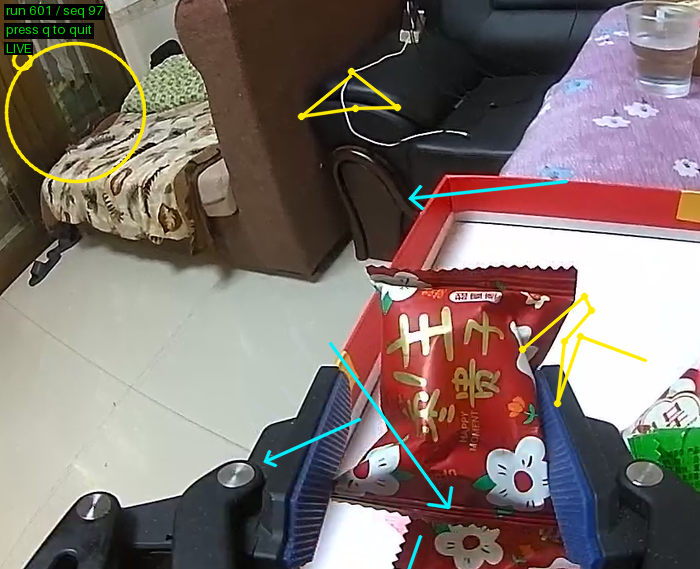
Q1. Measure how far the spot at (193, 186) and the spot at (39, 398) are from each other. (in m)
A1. approx. 0.97 meters

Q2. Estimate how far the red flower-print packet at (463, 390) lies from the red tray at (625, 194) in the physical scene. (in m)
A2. approx. 0.17 meters

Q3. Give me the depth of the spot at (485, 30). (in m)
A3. approx. 1.34 meters

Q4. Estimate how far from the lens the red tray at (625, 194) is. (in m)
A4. approx. 0.21 meters

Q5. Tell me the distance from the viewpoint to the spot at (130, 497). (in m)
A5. approx. 1.13 meters

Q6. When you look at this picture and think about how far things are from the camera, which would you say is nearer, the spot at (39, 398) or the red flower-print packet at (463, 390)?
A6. the red flower-print packet at (463, 390)

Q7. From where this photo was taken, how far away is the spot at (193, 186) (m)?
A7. approx. 1.48 meters

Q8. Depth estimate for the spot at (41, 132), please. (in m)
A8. approx. 2.41 meters

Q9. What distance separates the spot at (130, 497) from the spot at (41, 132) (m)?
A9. approx. 2.24 meters

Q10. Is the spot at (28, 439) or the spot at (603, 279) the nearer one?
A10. the spot at (603, 279)

